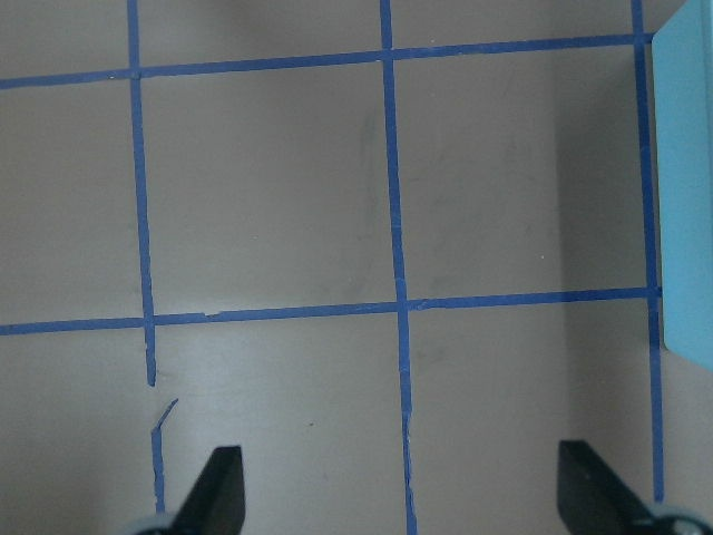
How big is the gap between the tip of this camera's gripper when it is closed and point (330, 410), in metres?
0.356

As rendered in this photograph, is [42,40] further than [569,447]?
Yes

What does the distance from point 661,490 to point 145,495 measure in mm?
504

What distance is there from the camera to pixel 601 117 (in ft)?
1.598

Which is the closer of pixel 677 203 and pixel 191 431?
pixel 677 203

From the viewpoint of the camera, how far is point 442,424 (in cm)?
50.2

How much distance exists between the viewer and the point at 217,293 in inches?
19.83

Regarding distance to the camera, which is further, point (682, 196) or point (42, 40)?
point (42, 40)

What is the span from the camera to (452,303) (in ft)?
1.631

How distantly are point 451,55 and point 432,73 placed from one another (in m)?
0.024

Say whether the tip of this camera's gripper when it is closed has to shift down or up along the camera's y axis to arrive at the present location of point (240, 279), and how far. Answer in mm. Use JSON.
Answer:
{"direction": "up", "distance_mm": 46}

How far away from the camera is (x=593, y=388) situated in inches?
19.54

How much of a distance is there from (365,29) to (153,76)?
0.685ft

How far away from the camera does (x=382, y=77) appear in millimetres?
492

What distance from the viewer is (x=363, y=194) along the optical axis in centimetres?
49.6

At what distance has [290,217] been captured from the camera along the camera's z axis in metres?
0.499

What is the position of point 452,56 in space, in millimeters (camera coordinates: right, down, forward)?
(89, -199, 489)

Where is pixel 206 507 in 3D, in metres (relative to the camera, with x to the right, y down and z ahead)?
(-0.033, 0.053, 0.113)

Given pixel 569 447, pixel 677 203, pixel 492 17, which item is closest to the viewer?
pixel 569 447

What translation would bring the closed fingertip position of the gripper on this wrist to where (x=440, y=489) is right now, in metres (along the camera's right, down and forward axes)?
(0.068, 0.159, 0.344)

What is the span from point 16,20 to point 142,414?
40.3 centimetres

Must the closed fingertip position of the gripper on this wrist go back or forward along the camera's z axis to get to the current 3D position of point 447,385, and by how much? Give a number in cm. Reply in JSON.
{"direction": "forward", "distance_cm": 34.0}

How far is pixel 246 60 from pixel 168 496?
43.2 cm

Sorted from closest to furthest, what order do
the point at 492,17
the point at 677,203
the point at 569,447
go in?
the point at 569,447, the point at 677,203, the point at 492,17

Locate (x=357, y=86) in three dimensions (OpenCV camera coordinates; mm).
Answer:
(-2, -172, 493)

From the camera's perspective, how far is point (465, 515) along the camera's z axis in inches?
19.85

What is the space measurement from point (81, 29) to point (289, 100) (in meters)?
0.213
